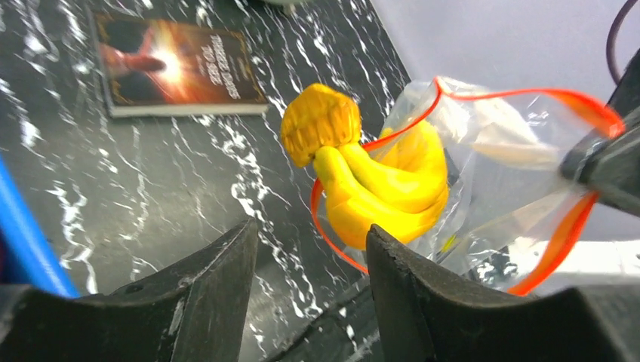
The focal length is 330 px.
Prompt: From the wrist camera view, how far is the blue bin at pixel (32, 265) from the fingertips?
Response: 7.9 inches

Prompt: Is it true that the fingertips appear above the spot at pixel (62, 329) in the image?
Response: yes

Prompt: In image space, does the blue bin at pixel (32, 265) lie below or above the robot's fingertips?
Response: below

